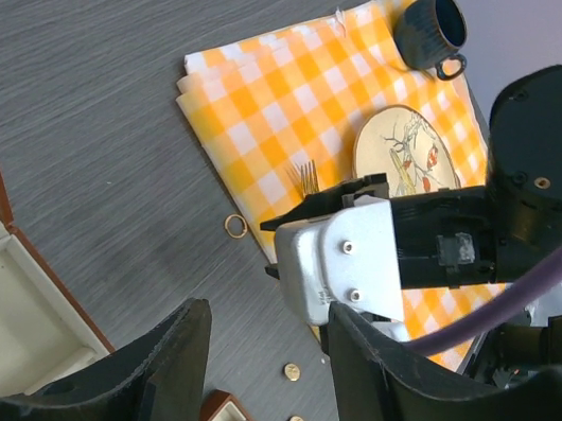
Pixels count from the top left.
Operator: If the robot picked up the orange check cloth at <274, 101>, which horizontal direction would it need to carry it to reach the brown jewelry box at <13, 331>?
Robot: left
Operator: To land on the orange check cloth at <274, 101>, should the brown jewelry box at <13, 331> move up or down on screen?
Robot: up
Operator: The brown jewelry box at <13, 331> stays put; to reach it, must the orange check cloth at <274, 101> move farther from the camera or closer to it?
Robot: closer
